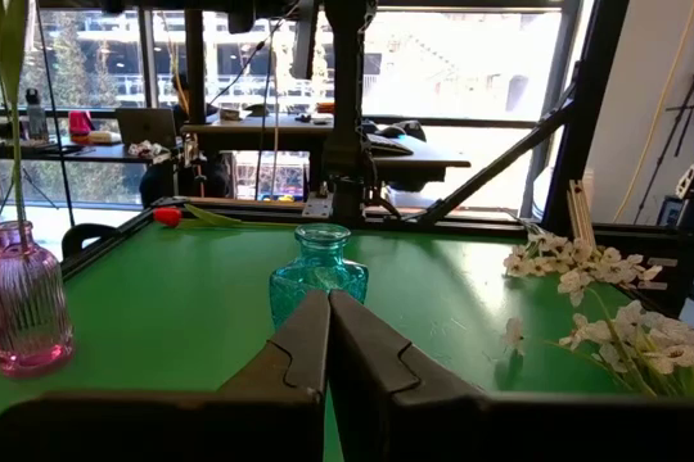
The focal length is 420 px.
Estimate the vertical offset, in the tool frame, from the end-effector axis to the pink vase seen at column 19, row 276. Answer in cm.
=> Down: 9 cm
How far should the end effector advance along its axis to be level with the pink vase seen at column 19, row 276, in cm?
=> 21 cm
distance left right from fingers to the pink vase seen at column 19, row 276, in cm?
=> Left: 23 cm
